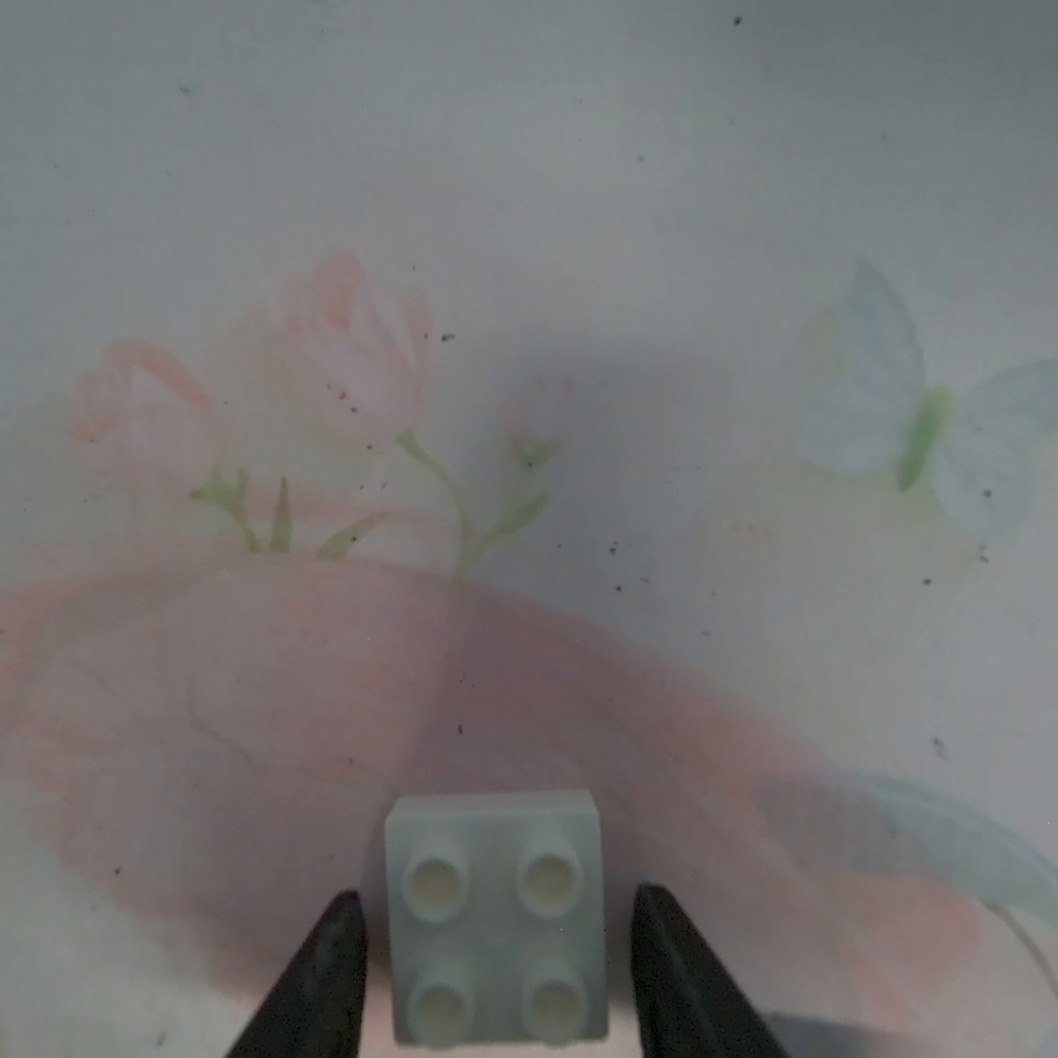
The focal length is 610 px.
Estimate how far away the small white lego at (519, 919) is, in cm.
9.1
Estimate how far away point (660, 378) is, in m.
0.101
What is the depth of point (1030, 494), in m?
0.098
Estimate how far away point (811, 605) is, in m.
0.099
